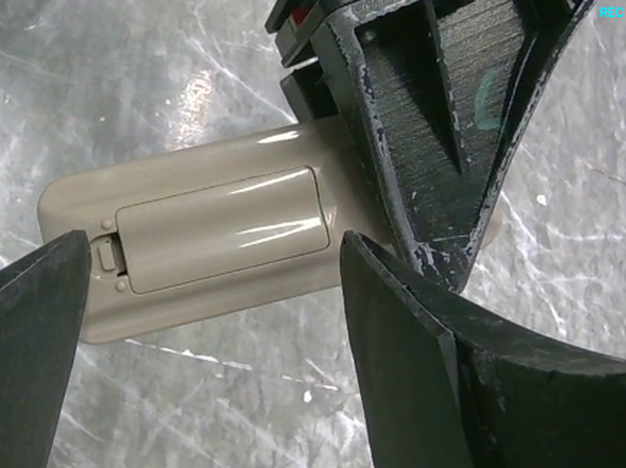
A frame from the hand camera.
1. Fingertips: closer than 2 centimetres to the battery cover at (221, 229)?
yes
